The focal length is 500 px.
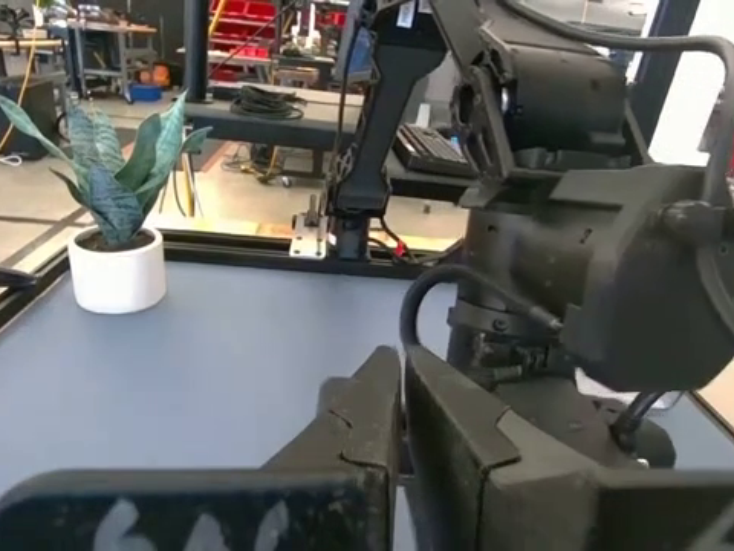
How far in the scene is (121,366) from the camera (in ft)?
1.493

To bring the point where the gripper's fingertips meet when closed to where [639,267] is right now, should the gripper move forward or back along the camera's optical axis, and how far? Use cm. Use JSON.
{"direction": "forward", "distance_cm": 5.4}

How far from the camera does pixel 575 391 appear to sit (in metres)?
0.225

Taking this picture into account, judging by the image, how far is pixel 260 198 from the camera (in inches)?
129.78

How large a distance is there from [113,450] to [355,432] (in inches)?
14.61

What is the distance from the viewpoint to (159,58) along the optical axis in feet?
15.099

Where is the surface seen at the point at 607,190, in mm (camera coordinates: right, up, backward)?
(84, 30, -175)

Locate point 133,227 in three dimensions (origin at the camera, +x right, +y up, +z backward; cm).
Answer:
(-25.4, 5.2, -53.2)

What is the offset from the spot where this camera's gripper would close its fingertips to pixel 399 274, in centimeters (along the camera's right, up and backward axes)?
(3.8, 2.1, -59.0)

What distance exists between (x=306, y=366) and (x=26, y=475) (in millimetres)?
240

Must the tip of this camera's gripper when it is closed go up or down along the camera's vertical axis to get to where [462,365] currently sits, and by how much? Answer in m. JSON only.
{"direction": "down", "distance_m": 0.023}

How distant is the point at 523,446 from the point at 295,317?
522 mm

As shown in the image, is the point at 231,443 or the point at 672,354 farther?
the point at 231,443

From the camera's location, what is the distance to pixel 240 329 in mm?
536

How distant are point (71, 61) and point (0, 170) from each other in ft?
4.135

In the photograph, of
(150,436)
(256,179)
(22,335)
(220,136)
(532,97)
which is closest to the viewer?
(532,97)

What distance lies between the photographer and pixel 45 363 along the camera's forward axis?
0.445m

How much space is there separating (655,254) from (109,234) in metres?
0.529

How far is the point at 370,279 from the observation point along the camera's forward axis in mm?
686

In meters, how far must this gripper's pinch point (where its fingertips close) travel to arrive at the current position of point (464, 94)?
0.164

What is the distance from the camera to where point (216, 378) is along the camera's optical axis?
456mm

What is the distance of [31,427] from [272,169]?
3.380 m

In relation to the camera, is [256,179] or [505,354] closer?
[505,354]

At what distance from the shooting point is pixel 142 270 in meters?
0.535

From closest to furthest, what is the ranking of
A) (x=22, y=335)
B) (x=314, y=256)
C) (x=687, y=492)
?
(x=687, y=492) → (x=22, y=335) → (x=314, y=256)

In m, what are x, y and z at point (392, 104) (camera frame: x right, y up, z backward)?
(0.026, 0.180, -0.525)

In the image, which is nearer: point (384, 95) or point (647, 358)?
point (647, 358)
